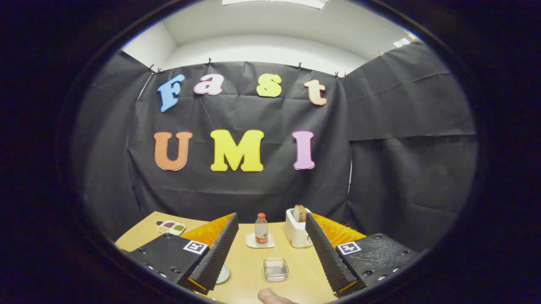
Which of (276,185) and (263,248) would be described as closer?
(263,248)

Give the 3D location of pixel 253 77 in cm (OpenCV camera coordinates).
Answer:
(-16.5, -70.8, 90.9)

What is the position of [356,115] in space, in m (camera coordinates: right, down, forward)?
(0.623, -0.343, 0.852)

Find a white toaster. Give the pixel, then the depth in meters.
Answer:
(296, 228), 0.473 meters

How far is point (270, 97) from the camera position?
3.041ft

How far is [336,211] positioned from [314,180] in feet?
1.217

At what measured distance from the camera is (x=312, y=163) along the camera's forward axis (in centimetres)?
93.8

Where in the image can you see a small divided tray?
(170, 227)

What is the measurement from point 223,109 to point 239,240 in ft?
3.038

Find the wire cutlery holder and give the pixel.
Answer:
(276, 270)

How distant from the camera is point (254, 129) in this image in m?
0.886

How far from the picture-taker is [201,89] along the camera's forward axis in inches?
32.03

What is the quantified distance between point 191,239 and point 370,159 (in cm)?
96.5

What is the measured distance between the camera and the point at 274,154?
2.963ft

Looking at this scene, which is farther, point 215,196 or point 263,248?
point 215,196

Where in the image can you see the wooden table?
(247,278)

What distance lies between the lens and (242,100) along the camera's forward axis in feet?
2.892

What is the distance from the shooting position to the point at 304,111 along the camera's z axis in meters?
0.945

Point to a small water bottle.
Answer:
(260, 230)

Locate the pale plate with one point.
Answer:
[222,274]

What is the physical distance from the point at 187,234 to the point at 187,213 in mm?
960

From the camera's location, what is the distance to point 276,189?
2.905 feet

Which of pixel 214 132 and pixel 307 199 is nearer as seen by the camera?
pixel 214 132
